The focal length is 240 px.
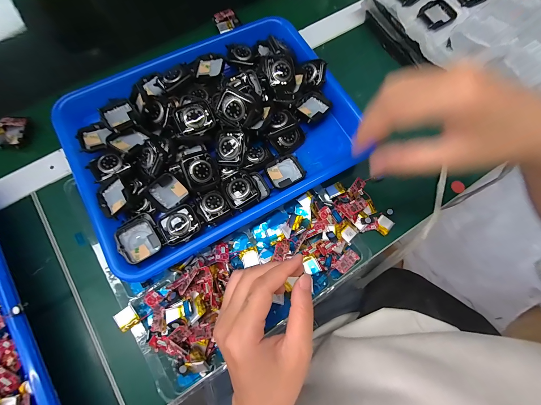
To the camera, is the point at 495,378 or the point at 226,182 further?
the point at 226,182

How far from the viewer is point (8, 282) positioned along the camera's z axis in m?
0.246

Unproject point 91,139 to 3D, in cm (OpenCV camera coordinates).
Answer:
(-21.3, -7.5, 28.5)

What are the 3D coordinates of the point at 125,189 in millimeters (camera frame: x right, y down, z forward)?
(-155, -14, 257)

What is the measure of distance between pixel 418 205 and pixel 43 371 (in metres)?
0.436

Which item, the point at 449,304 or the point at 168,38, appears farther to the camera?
the point at 168,38

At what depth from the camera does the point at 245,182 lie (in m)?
0.267

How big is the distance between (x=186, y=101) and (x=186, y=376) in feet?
0.976

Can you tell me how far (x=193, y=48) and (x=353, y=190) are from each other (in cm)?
29.7

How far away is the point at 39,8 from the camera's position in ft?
2.282

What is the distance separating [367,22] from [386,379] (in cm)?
47.2

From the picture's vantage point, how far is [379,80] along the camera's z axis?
1.273ft

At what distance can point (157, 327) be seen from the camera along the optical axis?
0.240 metres

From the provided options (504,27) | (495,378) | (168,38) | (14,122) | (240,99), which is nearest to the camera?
(495,378)

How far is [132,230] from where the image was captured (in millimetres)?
258

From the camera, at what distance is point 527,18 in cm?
28.6

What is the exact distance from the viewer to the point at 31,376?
22.0 cm

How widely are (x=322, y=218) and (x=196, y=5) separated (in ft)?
6.778

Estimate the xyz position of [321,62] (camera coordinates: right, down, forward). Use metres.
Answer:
(0.064, -0.177, 0.302)

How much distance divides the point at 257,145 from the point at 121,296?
0.739ft

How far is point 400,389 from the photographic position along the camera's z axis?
0.207 metres

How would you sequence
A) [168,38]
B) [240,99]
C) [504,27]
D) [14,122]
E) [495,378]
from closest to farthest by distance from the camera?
1. [495,378]
2. [240,99]
3. [504,27]
4. [14,122]
5. [168,38]

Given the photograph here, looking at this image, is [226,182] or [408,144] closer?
[408,144]
